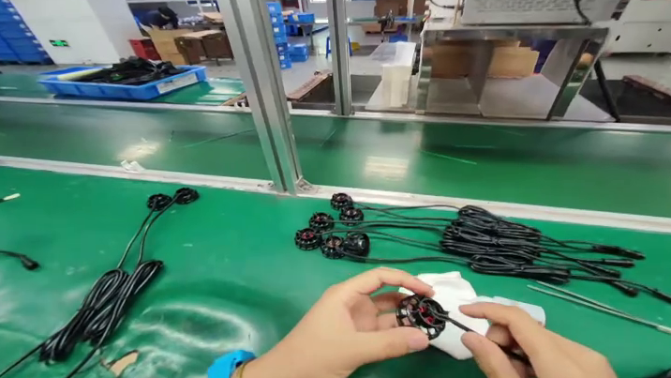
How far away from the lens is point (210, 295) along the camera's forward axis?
40.9 cm

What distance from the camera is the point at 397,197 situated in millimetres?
535

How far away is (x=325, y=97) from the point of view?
4.390ft

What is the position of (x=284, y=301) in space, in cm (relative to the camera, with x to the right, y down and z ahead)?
(-5.9, 17.1, 39.3)

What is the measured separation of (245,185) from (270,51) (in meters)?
0.347

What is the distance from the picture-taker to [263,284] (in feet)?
1.361

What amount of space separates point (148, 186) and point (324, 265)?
17.50 inches

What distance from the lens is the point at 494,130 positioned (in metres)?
0.742

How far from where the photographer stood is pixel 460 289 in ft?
1.213

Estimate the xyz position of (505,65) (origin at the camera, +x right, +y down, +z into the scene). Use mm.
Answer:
(707, -677, 1082)

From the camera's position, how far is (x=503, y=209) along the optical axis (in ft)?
1.555

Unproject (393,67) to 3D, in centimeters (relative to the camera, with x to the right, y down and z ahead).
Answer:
(17.5, -48.2, 80.8)

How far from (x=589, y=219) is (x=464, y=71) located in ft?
3.312

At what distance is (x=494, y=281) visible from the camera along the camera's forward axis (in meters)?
0.385

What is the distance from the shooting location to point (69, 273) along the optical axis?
0.458m
